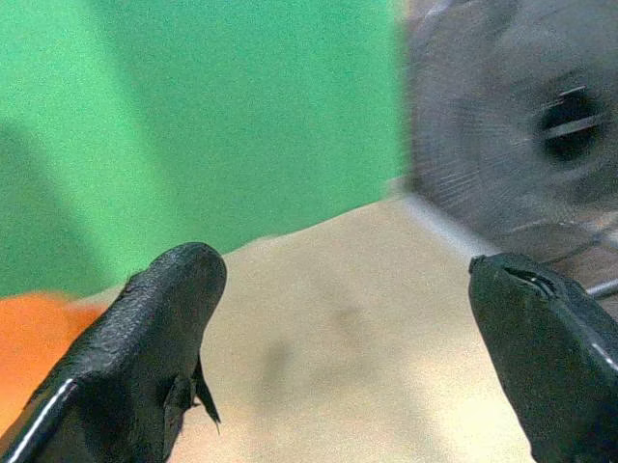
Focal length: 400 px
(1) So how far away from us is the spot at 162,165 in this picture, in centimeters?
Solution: 38.3
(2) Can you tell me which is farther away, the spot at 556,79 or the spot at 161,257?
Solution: spot at 556,79
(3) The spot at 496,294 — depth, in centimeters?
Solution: 8.6
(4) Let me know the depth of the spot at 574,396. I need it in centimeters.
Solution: 6.3
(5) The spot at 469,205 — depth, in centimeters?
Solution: 57.6
